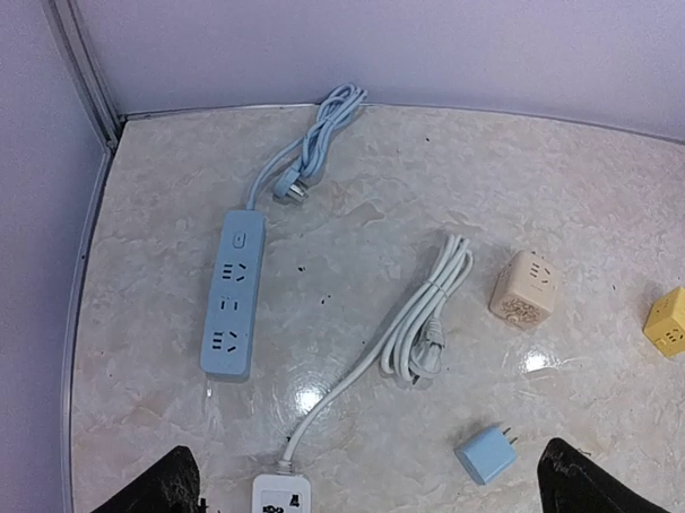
Seen from the hand camera, aiming at the white plug near <283, 496> calls for a shift down.
Measured at the fingertips, my distance to the tan cube socket near <526, 288> is 32.4 cm.
Looking down the gripper's axis, the fingertips are behind the white plug near <283, 496> by 11.7 cm.
From the hand's current position, the white plug near <283, 496> is to the left.
